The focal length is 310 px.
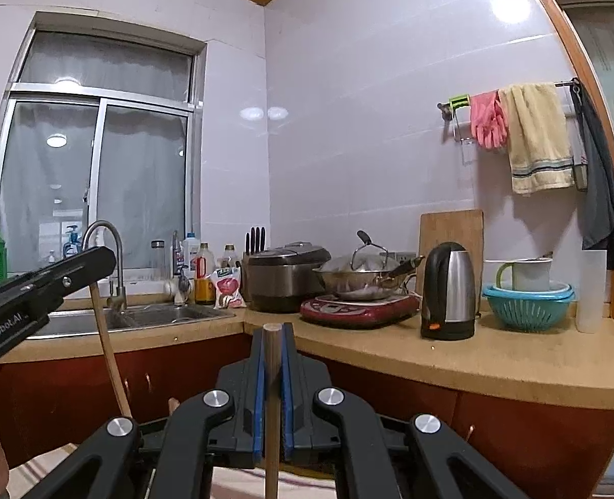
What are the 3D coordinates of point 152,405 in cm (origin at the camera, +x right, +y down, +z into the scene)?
(-43.8, 45.6, 73.9)

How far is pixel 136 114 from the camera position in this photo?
1.44 m

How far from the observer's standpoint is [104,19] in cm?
108.1

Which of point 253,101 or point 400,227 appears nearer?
point 400,227

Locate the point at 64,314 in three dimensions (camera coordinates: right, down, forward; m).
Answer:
(-0.916, 0.246, 0.903)

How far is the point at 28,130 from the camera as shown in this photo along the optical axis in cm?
100.7

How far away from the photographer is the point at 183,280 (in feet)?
4.21

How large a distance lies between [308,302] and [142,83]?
62.01 inches

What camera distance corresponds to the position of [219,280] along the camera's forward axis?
1.25 m

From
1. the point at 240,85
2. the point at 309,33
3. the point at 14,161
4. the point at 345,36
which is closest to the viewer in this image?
the point at 14,161

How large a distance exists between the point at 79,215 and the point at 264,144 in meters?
1.14

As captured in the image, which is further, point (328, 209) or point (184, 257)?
point (328, 209)

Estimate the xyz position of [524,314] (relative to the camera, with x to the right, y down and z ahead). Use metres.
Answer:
(0.564, 0.156, 0.643)

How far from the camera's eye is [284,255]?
1.10m

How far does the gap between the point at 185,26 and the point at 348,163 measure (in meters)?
1.32

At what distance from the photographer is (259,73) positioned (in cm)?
182.2

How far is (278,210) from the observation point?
1762mm

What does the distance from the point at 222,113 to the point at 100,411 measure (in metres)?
1.58

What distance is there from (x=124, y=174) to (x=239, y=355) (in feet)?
3.70

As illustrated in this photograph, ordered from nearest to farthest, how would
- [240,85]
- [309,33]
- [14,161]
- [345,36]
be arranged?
[14,161] → [345,36] → [309,33] → [240,85]

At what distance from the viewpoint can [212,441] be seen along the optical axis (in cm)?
6.5

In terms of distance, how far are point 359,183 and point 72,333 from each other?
124.8cm

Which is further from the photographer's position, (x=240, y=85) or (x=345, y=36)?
(x=240, y=85)
